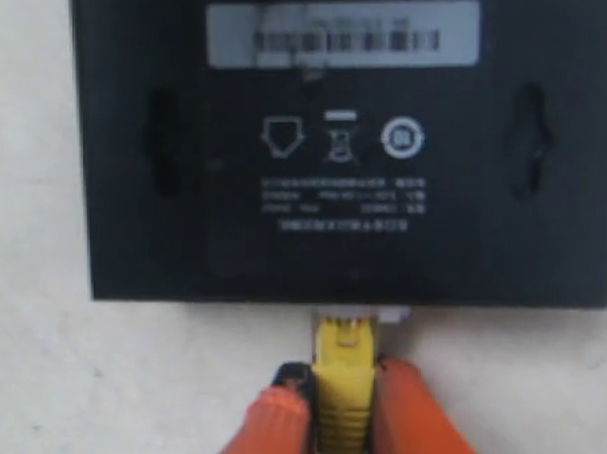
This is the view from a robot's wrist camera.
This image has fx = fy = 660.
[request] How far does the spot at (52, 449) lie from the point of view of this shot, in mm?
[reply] 142 millimeters
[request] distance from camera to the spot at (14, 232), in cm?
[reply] 13.6 centimeters
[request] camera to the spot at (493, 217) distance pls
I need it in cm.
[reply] 10.0 centimeters
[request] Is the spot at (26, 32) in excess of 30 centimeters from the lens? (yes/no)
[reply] no
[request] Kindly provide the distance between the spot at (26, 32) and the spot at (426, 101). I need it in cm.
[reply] 7.9 centimeters
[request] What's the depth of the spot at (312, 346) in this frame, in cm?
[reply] 12.8 centimeters
